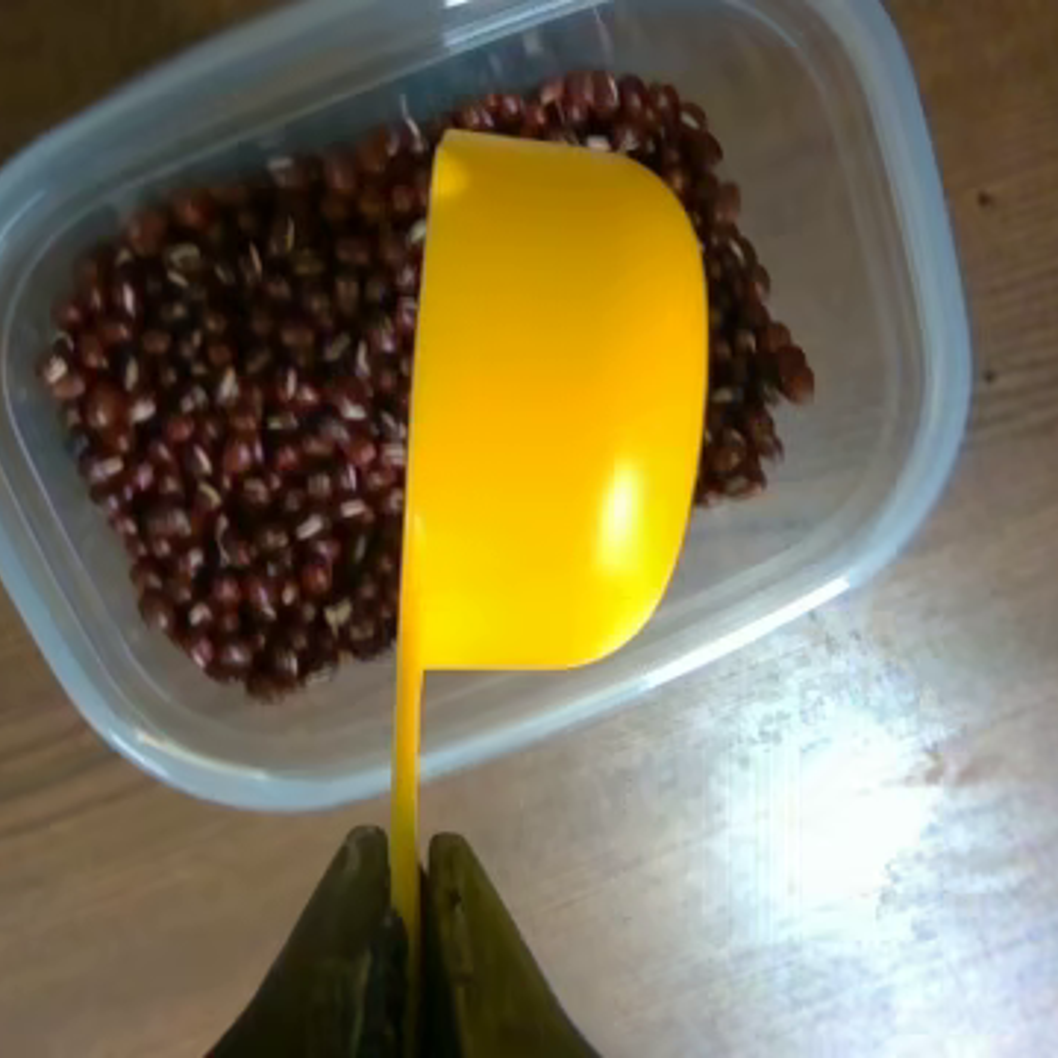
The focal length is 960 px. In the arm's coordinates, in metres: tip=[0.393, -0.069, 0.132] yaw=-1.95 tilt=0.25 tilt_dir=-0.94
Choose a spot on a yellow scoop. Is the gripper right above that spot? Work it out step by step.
Yellow scoop: at (559, 351)
Where the gripper would land: (356, 608)
Error right in the image: about 0.017 m
Error up in the image: about 0.051 m
Image right, in the arm's axes = (cos(yaw), sin(yaw)) = (cos(-1.95), sin(-1.95)) = (-0.370, -0.929)
Image up, in the arm's axes = (-sin(yaw), cos(yaw)) = (0.929, -0.370)
Move = error right * image right + error up * image up = 0.017 * (-0.370, -0.929) + 0.051 * (0.929, -0.370) = (0.041, -0.035) m
Target = tip + move = (0.393, -0.069) + (0.041, -0.035) = (0.434, -0.104) m
Length of the move = sqrt(0.041^2 + (-0.035)^2) = 0.054 m
Lined up (within 0.02 m)? 0.054 >= 0.02, so no
